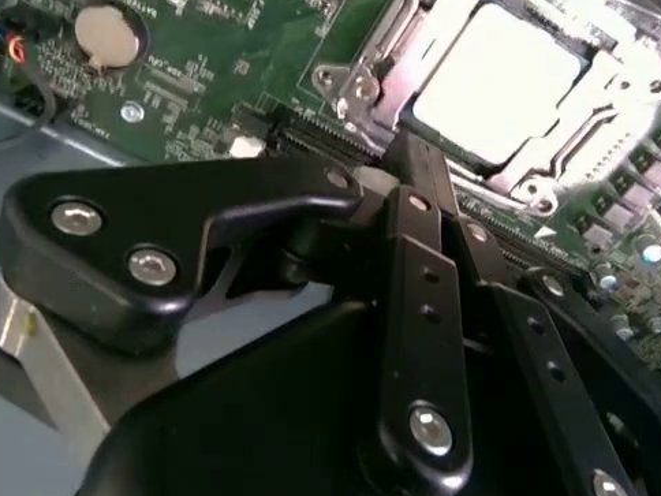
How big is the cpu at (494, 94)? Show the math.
True size ~ 4.3 cm
Edge pixels: (460, 145), (540, 30)
Size in pixels = sqrt((540 - 460)**2 + (145 - 30)**2) = 140 px
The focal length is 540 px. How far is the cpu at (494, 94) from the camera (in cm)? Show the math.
Depth = focal length * true size / size in pixels = 540 * 4.3 / 140 = 16.6 cm
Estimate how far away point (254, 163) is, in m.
0.104
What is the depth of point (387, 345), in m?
0.072
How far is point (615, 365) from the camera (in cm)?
9.9
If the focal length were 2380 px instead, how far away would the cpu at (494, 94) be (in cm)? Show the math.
Depth = focal length * true size / size in pixels = 2380 * 4.3 / 140 = 73.1 cm
